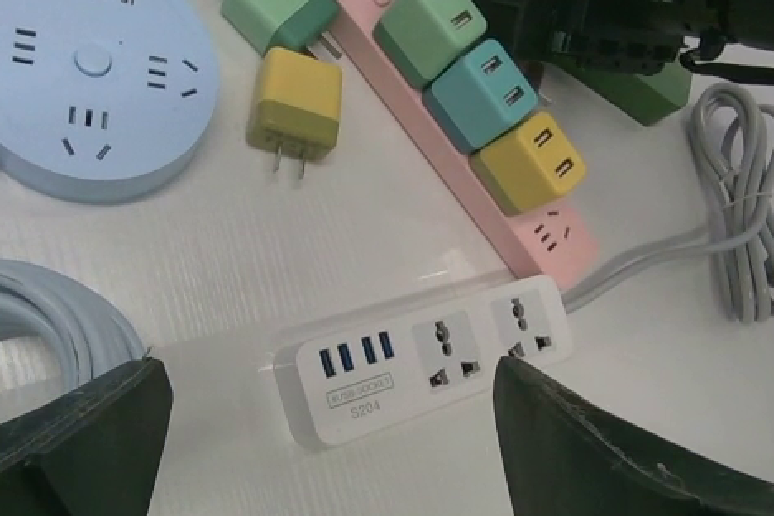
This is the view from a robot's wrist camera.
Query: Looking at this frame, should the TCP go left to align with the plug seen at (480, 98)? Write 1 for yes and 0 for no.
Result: 0
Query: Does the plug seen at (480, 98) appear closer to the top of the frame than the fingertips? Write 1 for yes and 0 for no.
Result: 1
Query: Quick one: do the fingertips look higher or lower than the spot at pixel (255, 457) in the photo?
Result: higher
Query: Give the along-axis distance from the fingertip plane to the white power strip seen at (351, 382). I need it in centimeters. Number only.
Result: 7.2
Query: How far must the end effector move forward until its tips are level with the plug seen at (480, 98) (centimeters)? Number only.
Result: 19.0
